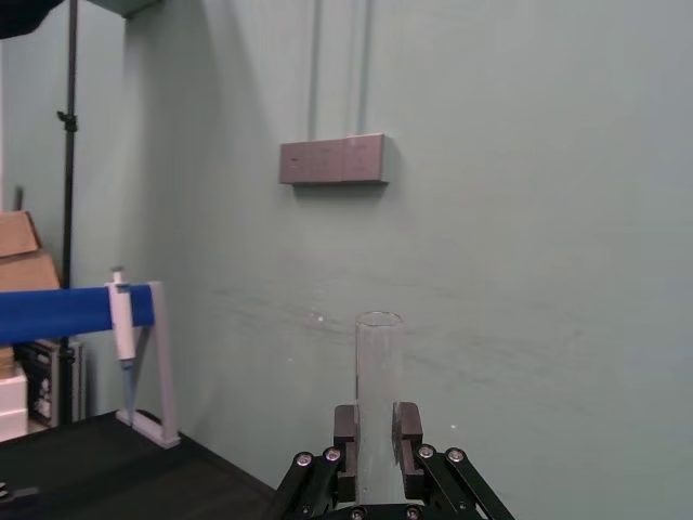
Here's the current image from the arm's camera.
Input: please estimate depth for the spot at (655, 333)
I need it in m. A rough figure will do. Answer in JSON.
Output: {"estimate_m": 0.59}
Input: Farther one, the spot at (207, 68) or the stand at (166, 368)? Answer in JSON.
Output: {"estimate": "spot at (207, 68)"}
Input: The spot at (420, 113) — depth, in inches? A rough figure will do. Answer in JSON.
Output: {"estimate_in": 31}
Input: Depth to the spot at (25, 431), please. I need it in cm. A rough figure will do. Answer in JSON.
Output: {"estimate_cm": 148}
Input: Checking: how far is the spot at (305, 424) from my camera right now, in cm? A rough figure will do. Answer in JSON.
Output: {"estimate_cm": 98}
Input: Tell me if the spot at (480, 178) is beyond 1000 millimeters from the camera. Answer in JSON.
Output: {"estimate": false}
